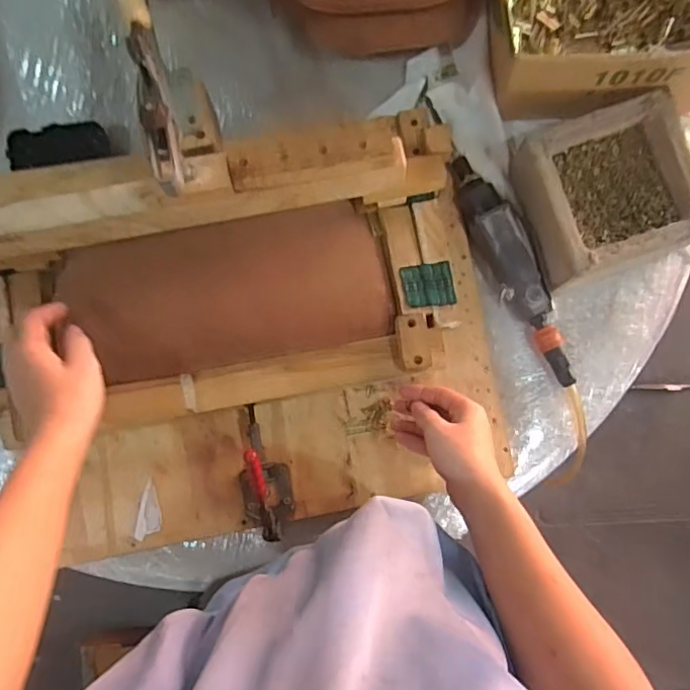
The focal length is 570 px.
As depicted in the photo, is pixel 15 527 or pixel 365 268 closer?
pixel 15 527

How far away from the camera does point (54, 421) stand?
0.50 meters

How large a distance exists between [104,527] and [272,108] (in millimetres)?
517

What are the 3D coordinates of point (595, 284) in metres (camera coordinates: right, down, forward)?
(0.304, -0.068, 0.695)

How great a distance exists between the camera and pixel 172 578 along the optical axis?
65.0cm

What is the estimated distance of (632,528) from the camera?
139.7cm

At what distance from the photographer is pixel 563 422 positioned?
0.66 meters

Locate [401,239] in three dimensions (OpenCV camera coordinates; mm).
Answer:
(63, -110, 648)

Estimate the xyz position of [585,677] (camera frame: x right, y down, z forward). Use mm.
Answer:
(173, 239, 374)

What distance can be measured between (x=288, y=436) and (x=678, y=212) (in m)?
0.51

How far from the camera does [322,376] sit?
2.084ft

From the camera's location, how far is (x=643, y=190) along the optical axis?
2.225ft

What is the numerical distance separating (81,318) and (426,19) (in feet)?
1.64

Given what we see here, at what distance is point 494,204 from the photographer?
26.42 inches

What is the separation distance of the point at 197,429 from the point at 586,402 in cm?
45.7

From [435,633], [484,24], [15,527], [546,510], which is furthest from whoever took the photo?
[546,510]

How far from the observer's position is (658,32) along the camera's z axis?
730 millimetres

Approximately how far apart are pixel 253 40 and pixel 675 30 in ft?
1.65

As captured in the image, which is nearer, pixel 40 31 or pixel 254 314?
pixel 254 314

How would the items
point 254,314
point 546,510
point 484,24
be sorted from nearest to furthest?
point 254,314 < point 484,24 < point 546,510

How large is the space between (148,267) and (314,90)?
285 mm

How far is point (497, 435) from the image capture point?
0.65m

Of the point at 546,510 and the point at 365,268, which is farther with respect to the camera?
the point at 546,510
